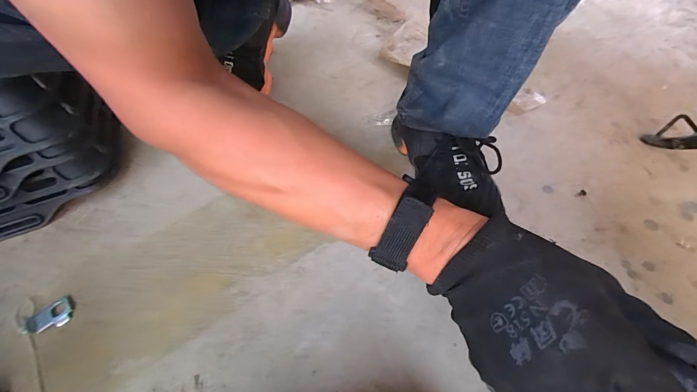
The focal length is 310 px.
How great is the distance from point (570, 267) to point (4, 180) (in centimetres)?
54.2

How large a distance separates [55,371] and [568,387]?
430 mm

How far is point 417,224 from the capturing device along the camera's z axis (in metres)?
0.194

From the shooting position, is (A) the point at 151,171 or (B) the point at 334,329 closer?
(B) the point at 334,329

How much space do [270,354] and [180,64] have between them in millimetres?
267

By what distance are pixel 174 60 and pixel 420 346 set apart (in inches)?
12.44

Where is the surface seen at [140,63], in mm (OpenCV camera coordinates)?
(-122, -78, 183)

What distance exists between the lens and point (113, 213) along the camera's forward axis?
412 millimetres

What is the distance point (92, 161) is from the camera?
1.311ft

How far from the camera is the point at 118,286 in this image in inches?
13.99

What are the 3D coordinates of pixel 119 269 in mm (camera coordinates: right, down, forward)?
(-266, 86, 365)

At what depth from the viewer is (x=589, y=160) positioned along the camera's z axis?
0.453m

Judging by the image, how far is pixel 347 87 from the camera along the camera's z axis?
1.885 ft

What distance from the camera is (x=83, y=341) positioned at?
32.3cm

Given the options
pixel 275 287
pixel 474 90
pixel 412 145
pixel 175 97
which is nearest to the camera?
pixel 175 97

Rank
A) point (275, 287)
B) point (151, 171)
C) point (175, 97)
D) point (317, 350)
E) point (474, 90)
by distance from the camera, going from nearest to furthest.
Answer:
point (175, 97) → point (474, 90) → point (317, 350) → point (275, 287) → point (151, 171)

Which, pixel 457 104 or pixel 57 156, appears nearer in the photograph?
pixel 457 104

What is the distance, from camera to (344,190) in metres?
0.207

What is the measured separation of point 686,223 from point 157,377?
0.623 metres

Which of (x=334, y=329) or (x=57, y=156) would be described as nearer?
(x=334, y=329)

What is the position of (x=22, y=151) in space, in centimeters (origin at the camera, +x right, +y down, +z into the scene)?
(-36.2, -4.9, 34.7)

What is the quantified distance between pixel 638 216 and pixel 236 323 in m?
0.503

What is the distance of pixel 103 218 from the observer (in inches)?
16.14
